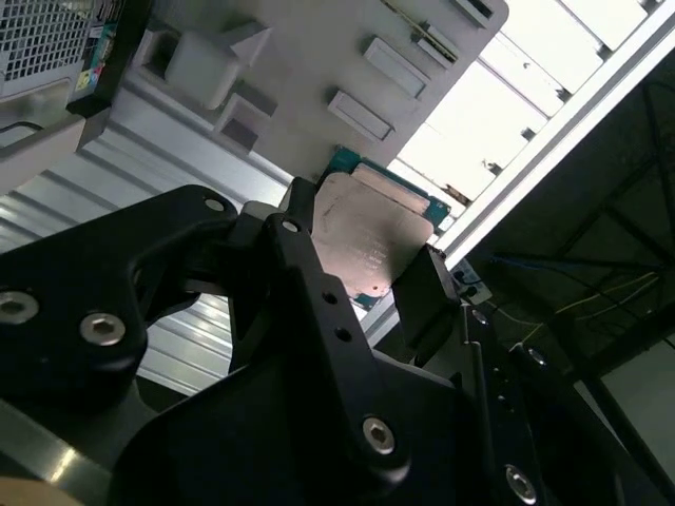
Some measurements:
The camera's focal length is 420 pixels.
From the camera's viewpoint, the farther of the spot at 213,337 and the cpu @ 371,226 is the spot at 213,337.
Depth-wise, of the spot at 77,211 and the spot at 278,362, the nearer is the spot at 278,362.
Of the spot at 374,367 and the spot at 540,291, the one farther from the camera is the spot at 540,291.
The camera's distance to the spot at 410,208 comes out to 14.5cm.
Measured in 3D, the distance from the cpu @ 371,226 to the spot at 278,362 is 7.9cm.
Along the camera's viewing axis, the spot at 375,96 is 33.9cm out.
